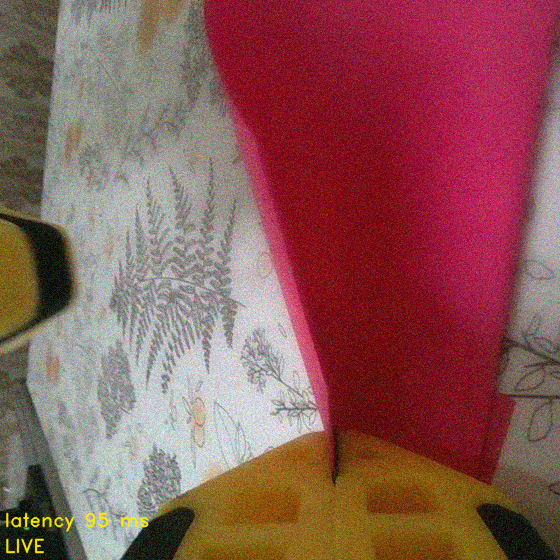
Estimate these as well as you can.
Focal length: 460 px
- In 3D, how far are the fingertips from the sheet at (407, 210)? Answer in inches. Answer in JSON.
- {"result_in": 2.0}
